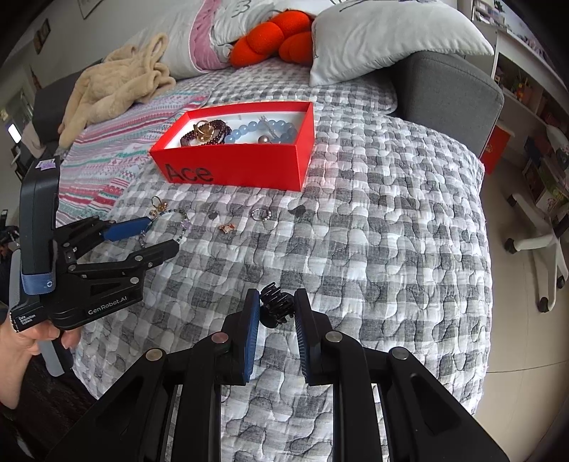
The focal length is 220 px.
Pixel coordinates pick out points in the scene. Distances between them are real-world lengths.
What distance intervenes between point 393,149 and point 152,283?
32.1 cm

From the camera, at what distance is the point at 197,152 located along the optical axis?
20.3 cm

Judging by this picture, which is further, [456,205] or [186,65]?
[186,65]

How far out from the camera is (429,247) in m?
0.167

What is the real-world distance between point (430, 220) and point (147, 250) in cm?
27.2

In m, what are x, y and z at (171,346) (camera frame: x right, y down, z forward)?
(-0.089, 0.090, 0.152)

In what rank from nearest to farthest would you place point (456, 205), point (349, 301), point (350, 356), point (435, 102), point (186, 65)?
1. point (350, 356)
2. point (349, 301)
3. point (456, 205)
4. point (435, 102)
5. point (186, 65)

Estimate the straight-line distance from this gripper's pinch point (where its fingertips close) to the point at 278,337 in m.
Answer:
0.040

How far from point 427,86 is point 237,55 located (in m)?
0.648

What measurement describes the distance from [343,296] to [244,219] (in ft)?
0.387

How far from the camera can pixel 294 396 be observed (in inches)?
4.84

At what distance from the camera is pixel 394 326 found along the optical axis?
0.139 meters

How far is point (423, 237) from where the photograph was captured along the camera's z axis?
0.173 meters

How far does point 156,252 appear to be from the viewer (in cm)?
17.7

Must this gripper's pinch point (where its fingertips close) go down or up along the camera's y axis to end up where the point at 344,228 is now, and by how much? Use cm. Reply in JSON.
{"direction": "up", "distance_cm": 4.7}

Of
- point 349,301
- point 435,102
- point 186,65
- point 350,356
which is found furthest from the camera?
point 186,65

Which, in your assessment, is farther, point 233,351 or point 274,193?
point 274,193

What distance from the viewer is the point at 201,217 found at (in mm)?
221

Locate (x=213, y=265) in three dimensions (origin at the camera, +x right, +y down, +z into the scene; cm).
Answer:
(-5.7, 2.3, 18.9)

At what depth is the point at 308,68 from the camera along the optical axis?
0.490 m

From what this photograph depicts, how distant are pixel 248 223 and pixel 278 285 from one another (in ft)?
0.235

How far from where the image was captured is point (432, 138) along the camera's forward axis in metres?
0.241

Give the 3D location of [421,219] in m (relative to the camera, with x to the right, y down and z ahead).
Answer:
(0.142, -0.020, 0.182)

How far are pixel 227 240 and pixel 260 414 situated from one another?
15.3 centimetres

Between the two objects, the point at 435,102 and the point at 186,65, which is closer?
the point at 435,102

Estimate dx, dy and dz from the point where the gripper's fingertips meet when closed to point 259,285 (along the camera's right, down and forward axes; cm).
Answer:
(-1.6, 0.0, 4.2)

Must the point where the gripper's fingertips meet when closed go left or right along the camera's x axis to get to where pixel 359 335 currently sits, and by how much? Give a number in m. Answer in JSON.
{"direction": "right", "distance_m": 0.058}
